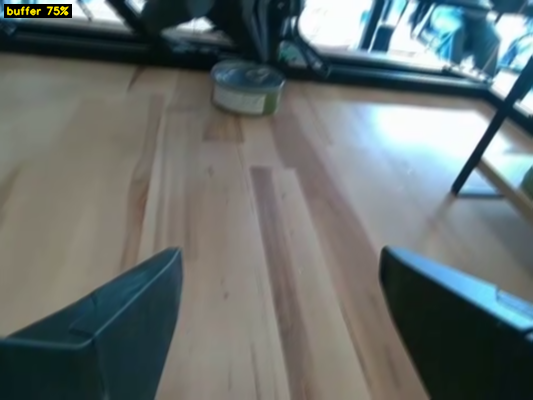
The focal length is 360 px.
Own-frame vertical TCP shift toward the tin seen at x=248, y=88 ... Up
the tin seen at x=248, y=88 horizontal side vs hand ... Left
